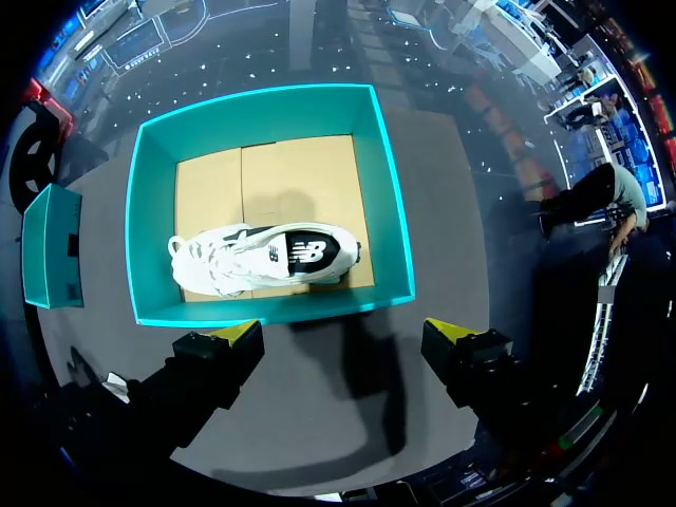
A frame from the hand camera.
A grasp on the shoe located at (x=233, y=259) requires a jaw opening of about seven centimetres.
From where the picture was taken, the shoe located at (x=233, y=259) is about twenty-seven centimetres away.
